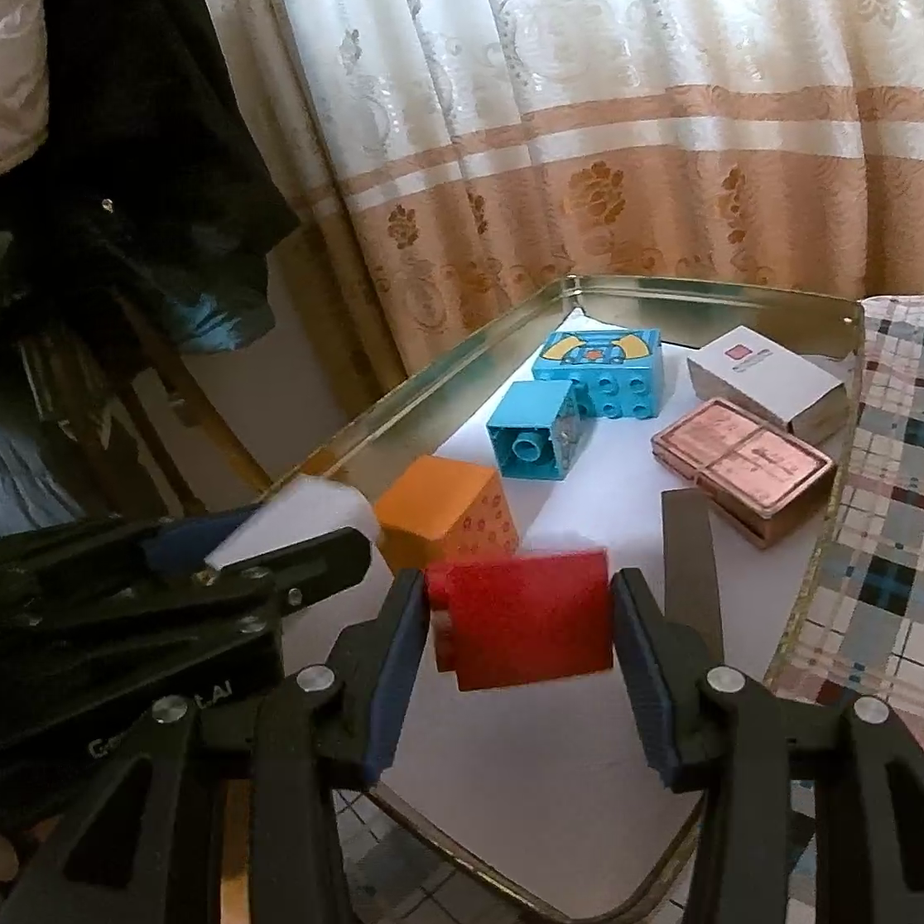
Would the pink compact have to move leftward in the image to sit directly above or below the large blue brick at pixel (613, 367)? yes
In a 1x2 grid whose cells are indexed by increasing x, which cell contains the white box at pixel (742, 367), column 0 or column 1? column 1
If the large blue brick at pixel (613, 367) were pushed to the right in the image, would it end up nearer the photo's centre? no
